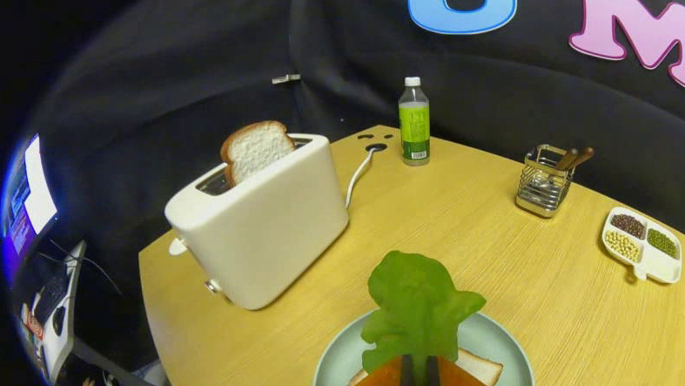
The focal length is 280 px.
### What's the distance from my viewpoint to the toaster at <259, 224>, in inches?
~12.0 inches

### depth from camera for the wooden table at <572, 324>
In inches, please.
~8.2 inches

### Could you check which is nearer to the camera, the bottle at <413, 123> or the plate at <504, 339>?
the plate

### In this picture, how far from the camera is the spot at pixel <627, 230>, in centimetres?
~28.0 centimetres

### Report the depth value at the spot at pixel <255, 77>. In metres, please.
~0.913 metres

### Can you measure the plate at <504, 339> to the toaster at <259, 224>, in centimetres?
~28.5 centimetres

